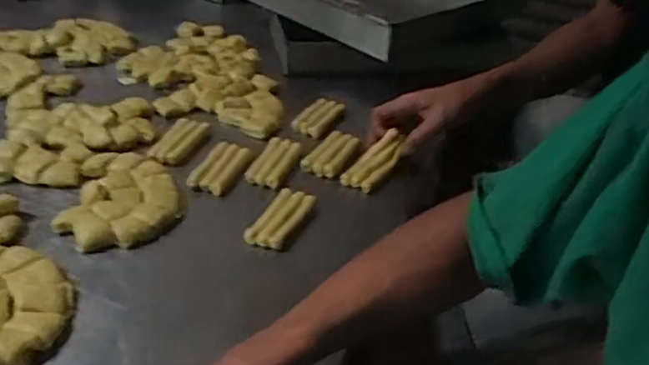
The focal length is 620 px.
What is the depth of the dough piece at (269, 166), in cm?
78.7
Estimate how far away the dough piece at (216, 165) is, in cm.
76.3
